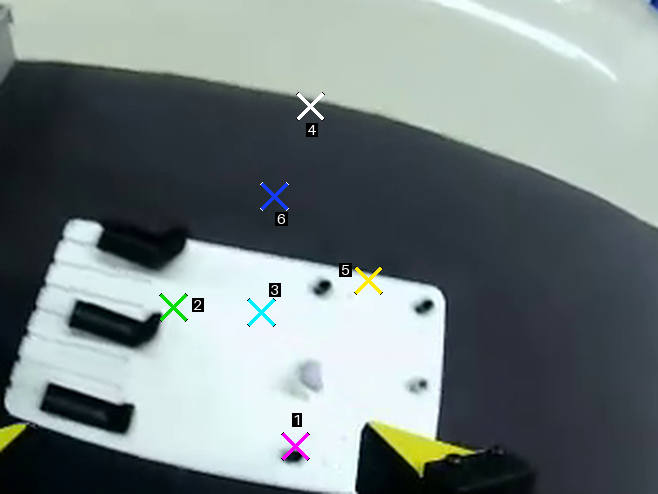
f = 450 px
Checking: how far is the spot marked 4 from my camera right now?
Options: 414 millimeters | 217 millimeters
414 millimeters
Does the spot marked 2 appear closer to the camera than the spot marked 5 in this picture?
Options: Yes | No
Yes
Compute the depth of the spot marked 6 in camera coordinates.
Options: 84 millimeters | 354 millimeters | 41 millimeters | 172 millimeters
354 millimeters
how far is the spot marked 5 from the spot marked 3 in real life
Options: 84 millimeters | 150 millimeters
84 millimeters
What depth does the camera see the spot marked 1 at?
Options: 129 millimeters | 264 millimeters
264 millimeters
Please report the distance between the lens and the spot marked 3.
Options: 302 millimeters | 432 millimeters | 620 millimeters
302 millimeters
